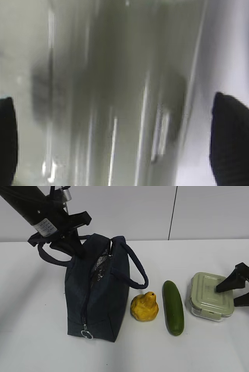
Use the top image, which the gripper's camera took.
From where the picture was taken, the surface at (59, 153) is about 0.13 m away.
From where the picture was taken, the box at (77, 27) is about 0.10 m away.
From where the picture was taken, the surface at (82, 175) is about 0.13 m away.
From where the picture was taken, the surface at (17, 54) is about 0.13 m away.
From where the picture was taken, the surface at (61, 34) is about 0.11 m away.
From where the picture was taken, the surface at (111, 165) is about 0.12 m away.
